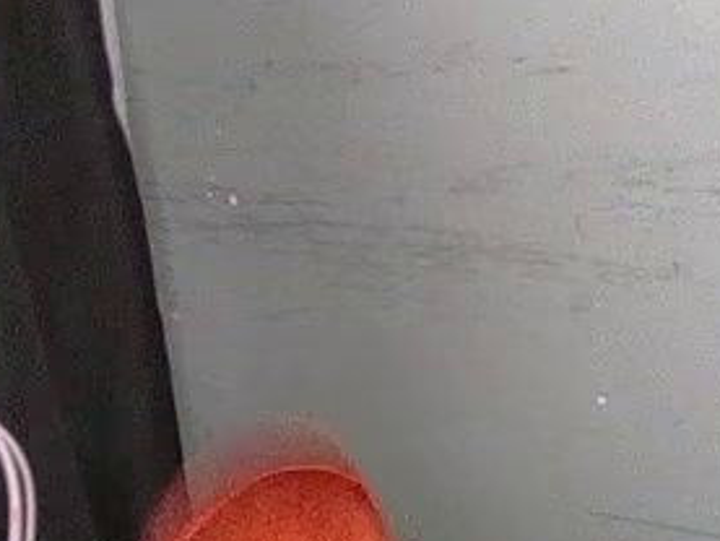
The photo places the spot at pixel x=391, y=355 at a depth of 84 cm.
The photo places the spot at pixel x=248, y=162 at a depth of 87 cm.
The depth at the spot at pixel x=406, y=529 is 87 cm.
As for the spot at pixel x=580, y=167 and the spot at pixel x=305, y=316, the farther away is the spot at pixel x=305, y=316.
